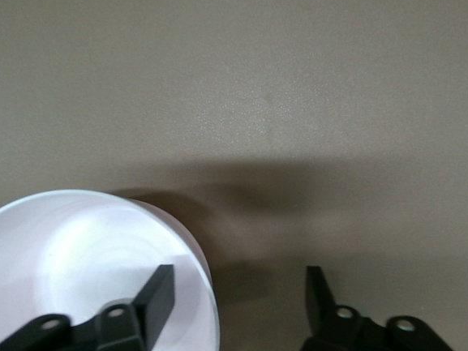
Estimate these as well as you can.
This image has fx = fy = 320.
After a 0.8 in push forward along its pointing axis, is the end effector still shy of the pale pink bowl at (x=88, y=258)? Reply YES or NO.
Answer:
NO
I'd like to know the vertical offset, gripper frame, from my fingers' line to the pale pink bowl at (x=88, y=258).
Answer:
0.3 in up
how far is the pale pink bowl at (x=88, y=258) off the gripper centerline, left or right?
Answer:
3.3 in left
